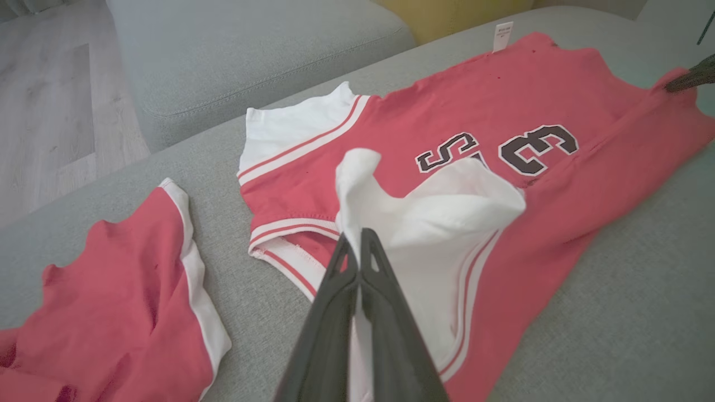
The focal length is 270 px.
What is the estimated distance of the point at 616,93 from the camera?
0.290m

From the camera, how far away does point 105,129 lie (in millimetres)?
975

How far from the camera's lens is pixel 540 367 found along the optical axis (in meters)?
0.162

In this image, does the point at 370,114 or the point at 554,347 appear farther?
the point at 370,114

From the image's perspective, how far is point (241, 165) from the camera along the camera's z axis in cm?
25.1

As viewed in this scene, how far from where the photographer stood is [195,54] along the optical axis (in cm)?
47.1

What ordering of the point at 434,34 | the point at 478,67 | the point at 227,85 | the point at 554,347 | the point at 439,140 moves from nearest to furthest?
1. the point at 554,347
2. the point at 439,140
3. the point at 478,67
4. the point at 227,85
5. the point at 434,34

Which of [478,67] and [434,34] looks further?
[434,34]

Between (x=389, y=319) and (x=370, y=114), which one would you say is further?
(x=370, y=114)

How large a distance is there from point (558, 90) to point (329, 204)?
0.953 feet

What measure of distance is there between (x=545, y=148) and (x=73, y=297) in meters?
0.405

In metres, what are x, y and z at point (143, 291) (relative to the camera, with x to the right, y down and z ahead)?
(-0.140, 0.052, 0.175)

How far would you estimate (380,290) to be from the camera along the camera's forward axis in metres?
0.075

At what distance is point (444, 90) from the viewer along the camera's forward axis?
1.008 feet

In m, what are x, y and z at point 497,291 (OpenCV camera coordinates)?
(0.089, 0.050, 0.172)

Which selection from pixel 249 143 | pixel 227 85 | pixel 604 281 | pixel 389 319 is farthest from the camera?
pixel 227 85

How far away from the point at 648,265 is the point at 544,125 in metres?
0.149

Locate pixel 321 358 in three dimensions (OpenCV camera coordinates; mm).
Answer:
(-8, 31, 58)

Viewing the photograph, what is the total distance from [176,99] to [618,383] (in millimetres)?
596

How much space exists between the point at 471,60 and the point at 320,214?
0.284 meters

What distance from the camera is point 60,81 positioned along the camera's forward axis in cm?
124.7

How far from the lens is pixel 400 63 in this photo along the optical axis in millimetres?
380

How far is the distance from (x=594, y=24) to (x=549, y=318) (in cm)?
54.0
